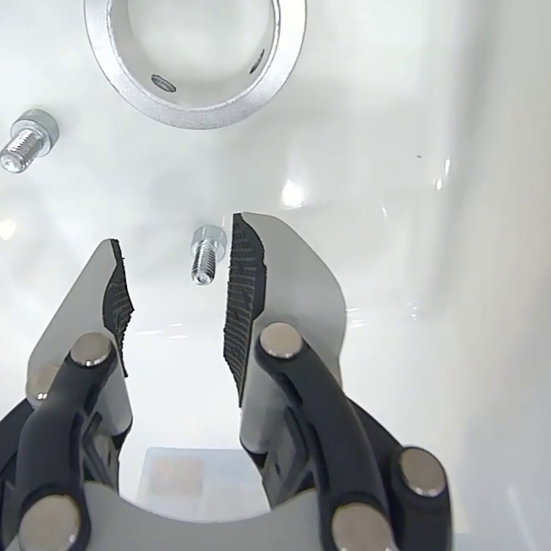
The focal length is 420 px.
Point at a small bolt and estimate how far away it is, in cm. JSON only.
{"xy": [206, 255], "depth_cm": 14.3}
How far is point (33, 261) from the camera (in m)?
0.17
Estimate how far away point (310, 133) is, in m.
0.12
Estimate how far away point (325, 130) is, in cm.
11.8
